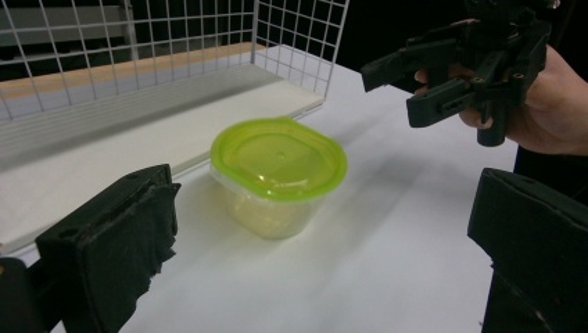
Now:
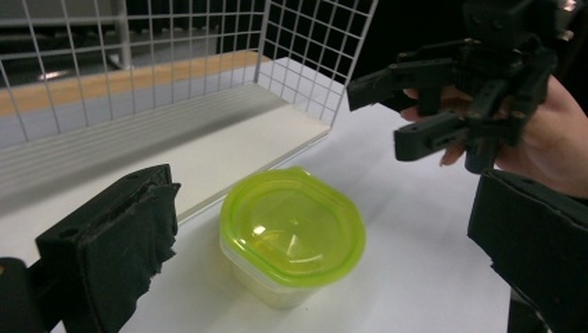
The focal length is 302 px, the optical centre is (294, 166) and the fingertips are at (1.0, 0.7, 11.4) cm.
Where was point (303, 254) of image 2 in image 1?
[289, 179]
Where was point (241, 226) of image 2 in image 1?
[232, 160]
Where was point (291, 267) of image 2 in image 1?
[279, 189]
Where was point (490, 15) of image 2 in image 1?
out of view
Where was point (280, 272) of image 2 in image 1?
[269, 191]
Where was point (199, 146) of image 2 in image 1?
[198, 113]
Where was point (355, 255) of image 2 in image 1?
[337, 178]
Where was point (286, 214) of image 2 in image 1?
[274, 152]
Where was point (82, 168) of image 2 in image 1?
[91, 131]
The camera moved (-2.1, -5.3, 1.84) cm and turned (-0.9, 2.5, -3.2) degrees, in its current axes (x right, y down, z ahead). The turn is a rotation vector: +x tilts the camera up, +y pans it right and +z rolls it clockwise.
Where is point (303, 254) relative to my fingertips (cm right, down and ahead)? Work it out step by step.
Same point in image 1: (289, 179)
Lens distortion: small
Corrected for the turn = (289, 179) rotated by (0.9, -2.5, 3.2) degrees = (275, 174)
Disparity in y = 174 - 254 = -80 px
Pixels from centre = 174 - 166 = 8 px
Depth = (focal length * move down - pixels from centre * move ahead) / disparity = (302 * (-5.3) - 8 * 1.84) / (-80) = (-1600.6 - 14.72) / (-80) = -1615.32 / (-80) = 20.2 cm
Right of the camera = (x - centre x) * depth / focal length = (303 - 294) * 20.2 / 302 = 0.6 cm
Down from the camera = (y - centre y) * depth / focal length = (254 - 166) * 20.2 / 302 = 5.9 cm
From the fingertips = (right, down, depth) - fingertips = (0.6, 5.9, 20.2) - (1.0, 0.7, 11.4) = (-0.4, 5.2, 8.8) cm
Between the fingers? no
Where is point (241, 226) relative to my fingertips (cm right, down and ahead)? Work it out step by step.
Same point in image 1: (232, 160)
Lens distortion: small
Corrected for the turn = (232, 160) rotated by (0.9, -2.5, 3.2) degrees = (219, 151)
Disparity in y = 151 - 226 = -75 px
Pixels from centre = 151 - 166 = -15 px
Depth = (focal length * move down - pixels from centre * move ahead) / disparity = (302 * (-5.3) - (-15) * 1.84) / (-75) = (-1600.6 - (-27.6)) / (-75) = -1573 / (-75) = 21.0 cm
Right of the camera = (x - centre x) * depth / focal length = (241 - 294) * 21.0 / 302 = -3.7 cm
Down from the camera = (y - centre y) * depth / focal length = (226 - 166) * 21.0 / 302 = 4.2 cm
From the fingertips = (right, down, depth) - fingertips = (-3.7, 4.2, 21.0) - (1.0, 0.7, 11.4) = (-4.7, 3.5, 9.6) cm
Between the fingers? no
